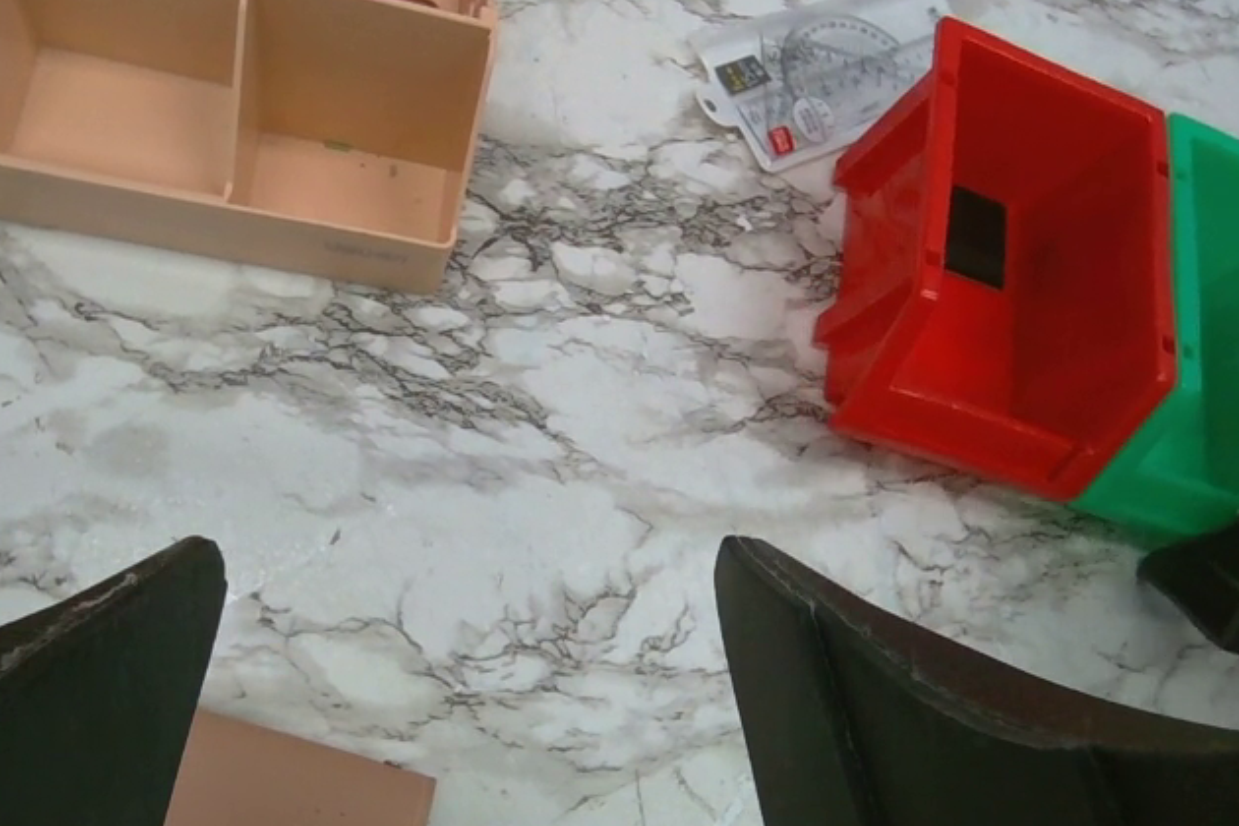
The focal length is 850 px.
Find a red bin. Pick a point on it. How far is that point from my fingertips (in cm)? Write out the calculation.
Where the fingertips would meet: at (472, 557), depth ≈ 14.9 cm
Red bin: at (994, 325), depth ≈ 42.2 cm
Forward = object depth - fingertip depth = 42.2 - 14.9 = 27.3 cm
Right of the fingertips ≈ 24.7 cm
Down from the fingertips ≈ -8.0 cm
Straight-line distance = √(forward² + right² + down²) = √(27.3² + 24.7² + (-8.0)²) = 37.7 cm
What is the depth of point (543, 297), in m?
0.37
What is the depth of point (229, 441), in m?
0.32
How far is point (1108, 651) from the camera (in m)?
0.39
